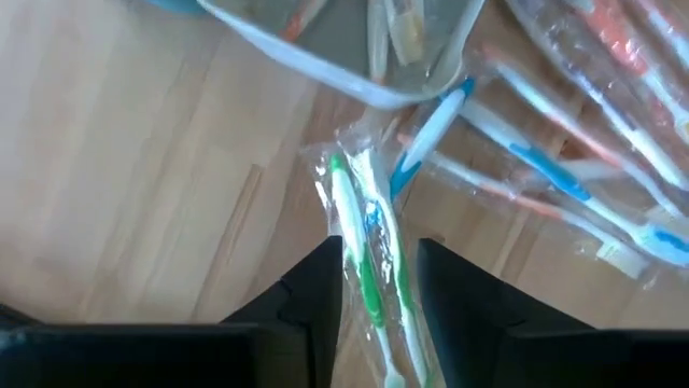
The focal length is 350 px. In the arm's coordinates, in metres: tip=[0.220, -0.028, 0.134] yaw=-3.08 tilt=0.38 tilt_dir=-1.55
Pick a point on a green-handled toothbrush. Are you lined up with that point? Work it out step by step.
Green-handled toothbrush: pixel (342, 188)
Spot straight below the gripper: (360, 232)
Gap right in the picture ≈ -0.011 m
Gap up in the picture ≈ 0.029 m
Picture right, in the arm's axes = (cos(yaw), sin(yaw)) = (cos(-3.08), sin(-3.08)) = (-0.998, -0.062)
Picture up, in the arm's axes = (-sin(yaw), cos(yaw)) = (0.062, -0.998)
Move = gap right · picture right + gap up · picture up = -0.011 · (-0.998, -0.062) + 0.029 · (0.062, -0.998) = (0.013, -0.028) m
Target = tip + move = (0.220, -0.028) + (0.013, -0.028) = (0.233, -0.056) m
Distance to move = √(0.013² + (-0.028)²) = 0.031 m
Lined up (within 0.02 m)? 0.031 ≥ 0.02, so no
